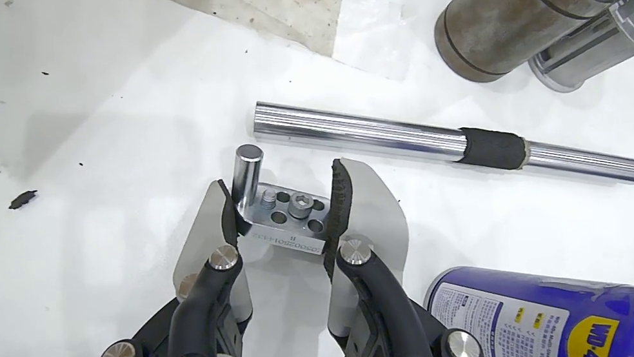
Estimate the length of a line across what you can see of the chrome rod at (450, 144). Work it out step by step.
True size ≈ 1.6 cm
Edges: (448, 162), (452, 128)
Size in pixels = √((452 - 448)² + (162 - 128)²) = 34 px
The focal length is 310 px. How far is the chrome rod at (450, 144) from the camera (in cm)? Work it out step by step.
Distance = focal length · true size / size in pixels = 310 · 1.6 / 34 = 14.6 cm
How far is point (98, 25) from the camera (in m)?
0.14
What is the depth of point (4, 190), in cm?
12.3
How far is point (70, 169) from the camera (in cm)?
12.9
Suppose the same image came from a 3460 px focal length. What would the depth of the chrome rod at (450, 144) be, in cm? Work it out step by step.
Distance = focal length · true size / size in pixels = 3460 · 1.6 / 34 = 162.8 cm
